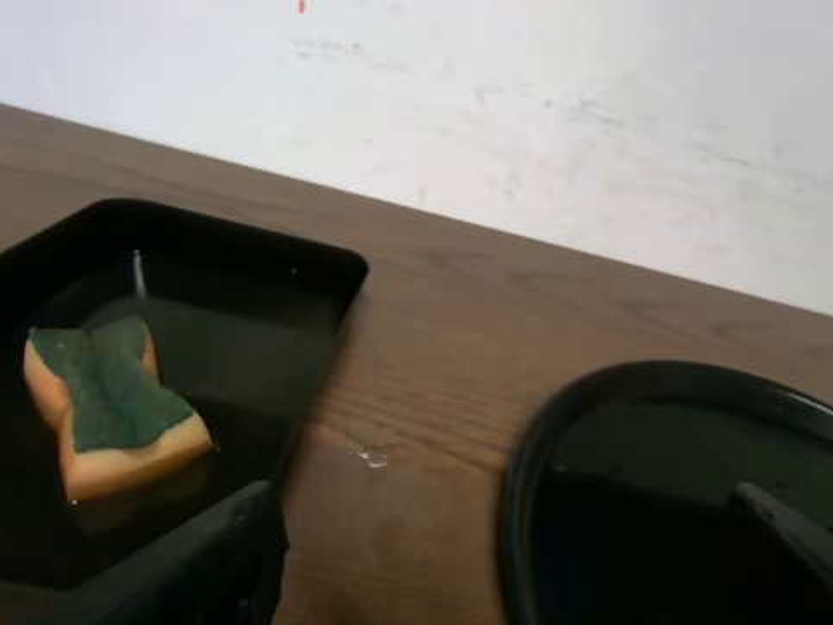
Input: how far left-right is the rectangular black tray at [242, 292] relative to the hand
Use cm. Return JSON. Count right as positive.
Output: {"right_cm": -18.3}
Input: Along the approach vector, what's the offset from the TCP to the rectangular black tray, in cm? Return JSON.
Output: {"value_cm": 29.0}
